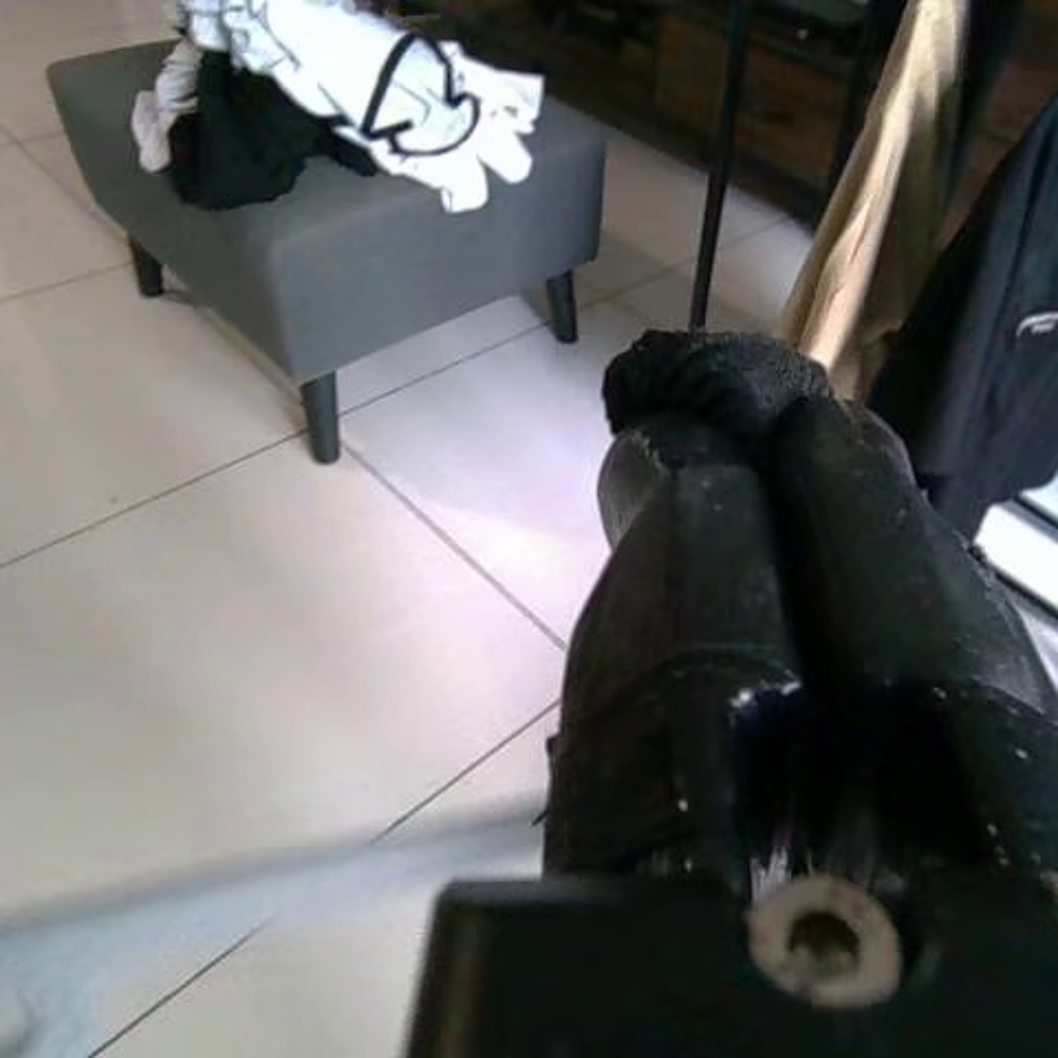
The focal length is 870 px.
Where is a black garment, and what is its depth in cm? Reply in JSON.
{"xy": [243, 148], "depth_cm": 92.3}
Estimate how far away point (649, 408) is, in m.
0.085
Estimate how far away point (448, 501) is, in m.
1.092
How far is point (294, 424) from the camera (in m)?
1.175
